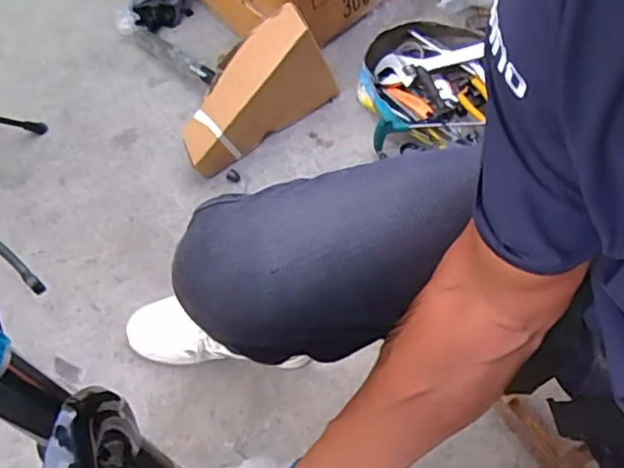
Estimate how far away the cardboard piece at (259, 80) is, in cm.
98.7
